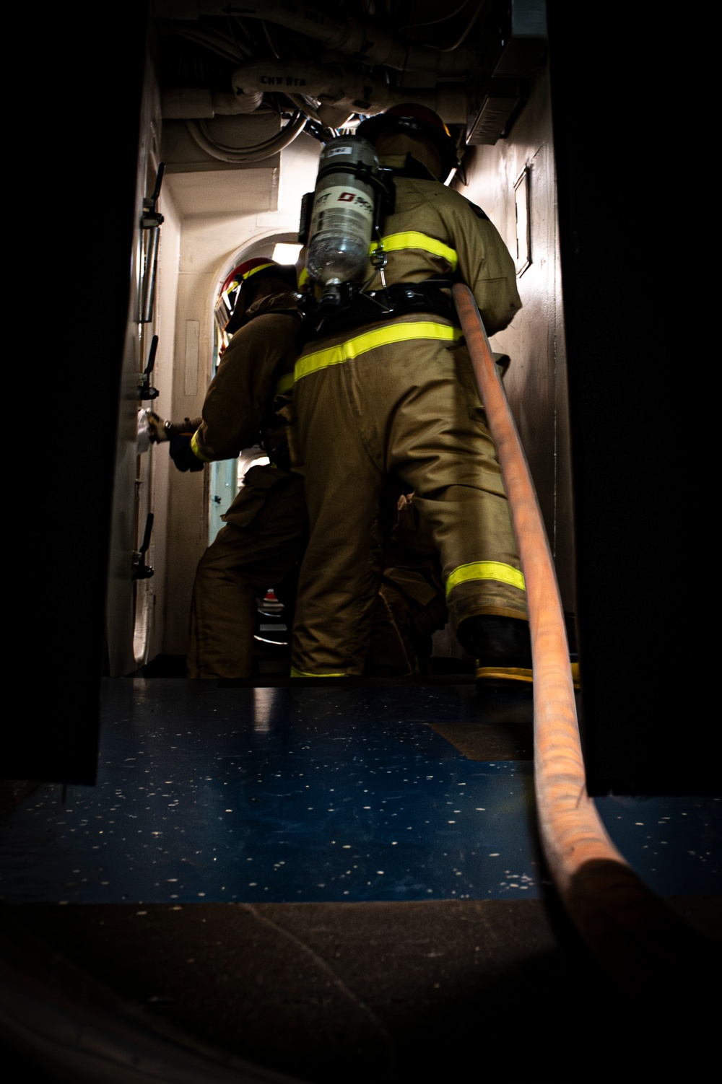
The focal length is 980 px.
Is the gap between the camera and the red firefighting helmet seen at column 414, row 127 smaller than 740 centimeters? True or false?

true

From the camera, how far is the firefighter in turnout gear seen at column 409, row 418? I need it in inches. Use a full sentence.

The camera is separated from the firefighter in turnout gear seen at column 409, row 418 by 113.4 inches.

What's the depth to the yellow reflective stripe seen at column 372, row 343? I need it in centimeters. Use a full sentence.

Along the camera's viewing axis, the yellow reflective stripe seen at column 372, row 343 is 294.3 centimeters out.

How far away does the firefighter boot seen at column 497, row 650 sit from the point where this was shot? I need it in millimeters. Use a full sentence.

The camera is separated from the firefighter boot seen at column 497, row 650 by 2581 millimeters.

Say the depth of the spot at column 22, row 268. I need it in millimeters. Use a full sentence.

In camera coordinates, the spot at column 22, row 268 has a depth of 1383 millimeters.

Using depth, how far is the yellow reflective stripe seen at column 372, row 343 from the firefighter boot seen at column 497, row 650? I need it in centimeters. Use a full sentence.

A string stretched from the yellow reflective stripe seen at column 372, row 343 to the firefighter boot seen at column 497, row 650 would measure 100.9 centimeters.

